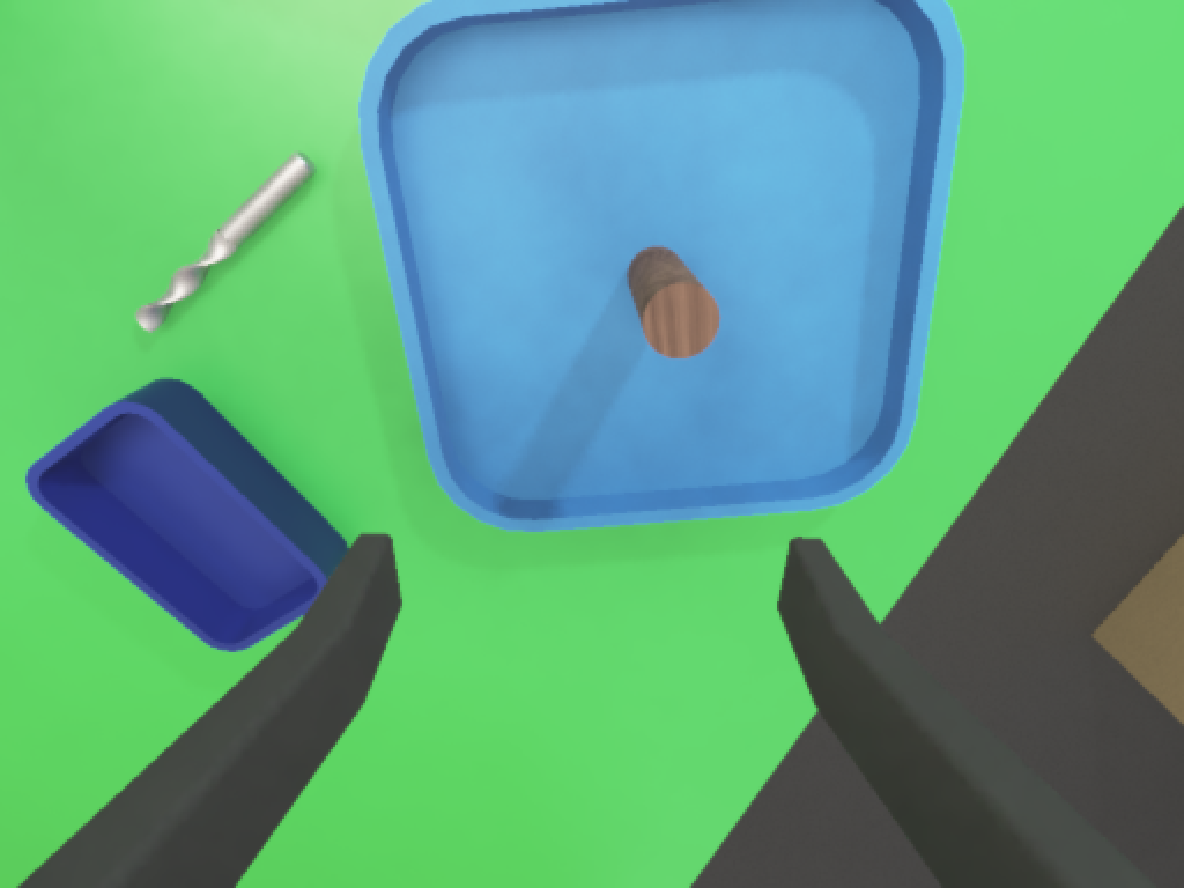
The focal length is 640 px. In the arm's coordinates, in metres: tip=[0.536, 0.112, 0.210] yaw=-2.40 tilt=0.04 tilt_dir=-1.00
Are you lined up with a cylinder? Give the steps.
Cylinder: at (671, 304)
Where the gripper would land: (585, 315)
Error right in the picture ≈ 0.027 m
Error up in the picture ≈ 0.024 m
Picture right, in the arm's axes = (cos(yaw), sin(yaw)) = (cos(-2.40), sin(-2.40)) = (-0.737, -0.675)
Picture up, in the arm's axes = (-sin(yaw), cos(yaw)) = (0.675, -0.737)
Move = error right · picture right + error up · picture up = 0.027 · (-0.737, -0.675) + 0.024 · (0.675, -0.737) = (-0.004, -0.036) m
New position = tip + move = (0.536, 0.112) + (-0.004, -0.036) = (0.532, 0.076) m
Distance to move = √((-0.004)² + (-0.036)²) = 0.036 m
Lined up (within 0.02 m)? 0.036 ≥ 0.02, so no
